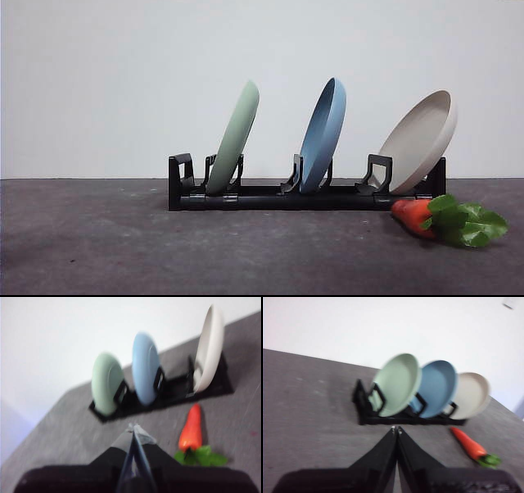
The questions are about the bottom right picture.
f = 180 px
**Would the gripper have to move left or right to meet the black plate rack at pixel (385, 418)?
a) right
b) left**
b

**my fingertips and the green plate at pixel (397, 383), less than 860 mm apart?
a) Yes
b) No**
a

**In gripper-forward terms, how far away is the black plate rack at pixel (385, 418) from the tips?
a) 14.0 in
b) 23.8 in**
a

